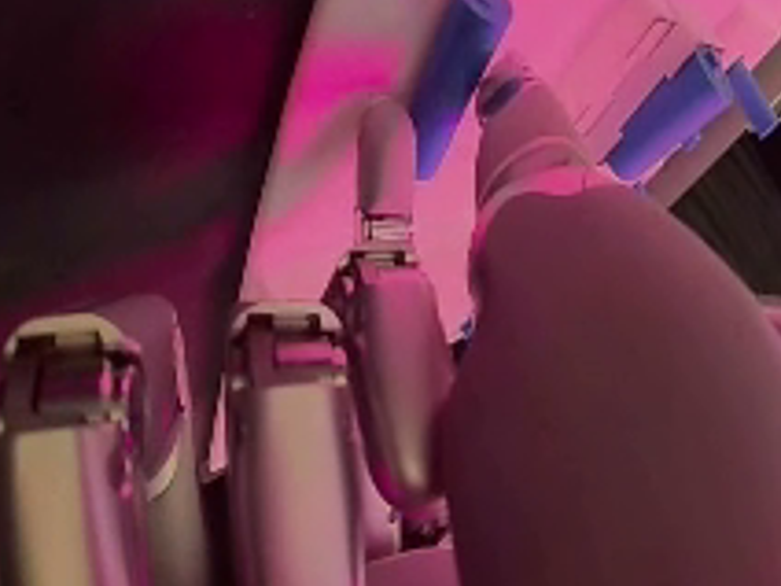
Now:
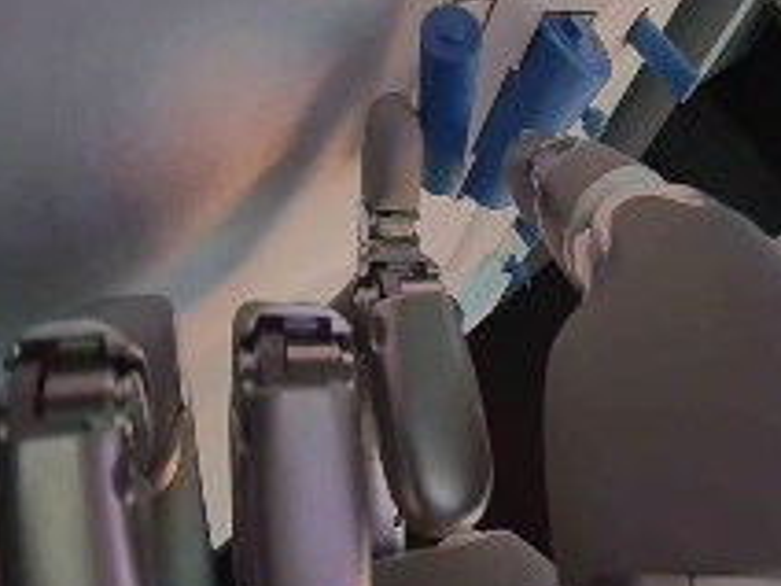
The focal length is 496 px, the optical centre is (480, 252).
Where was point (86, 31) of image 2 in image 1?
out of view
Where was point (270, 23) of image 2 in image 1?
out of view
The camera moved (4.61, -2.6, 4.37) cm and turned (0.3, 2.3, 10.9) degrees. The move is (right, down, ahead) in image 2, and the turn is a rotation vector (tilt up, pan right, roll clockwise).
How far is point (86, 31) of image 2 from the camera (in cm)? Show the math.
Same point in image 1: out of view, so can't triangulate
Depth ≈ 6.1 cm
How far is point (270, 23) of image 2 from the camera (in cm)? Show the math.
Same point in image 1: out of view, so can't triangulate
Depth ≈ 9.1 cm
